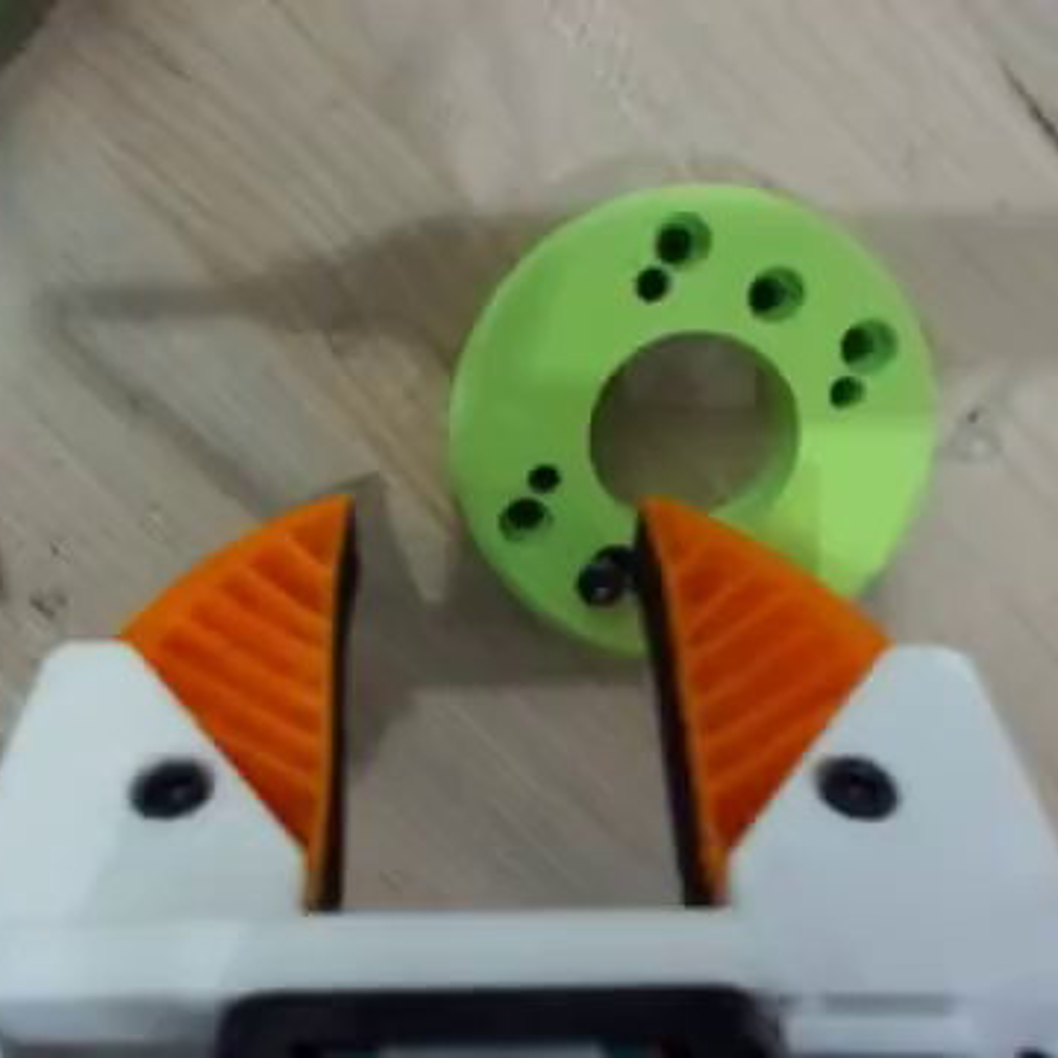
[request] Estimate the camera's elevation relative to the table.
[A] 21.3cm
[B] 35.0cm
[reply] A
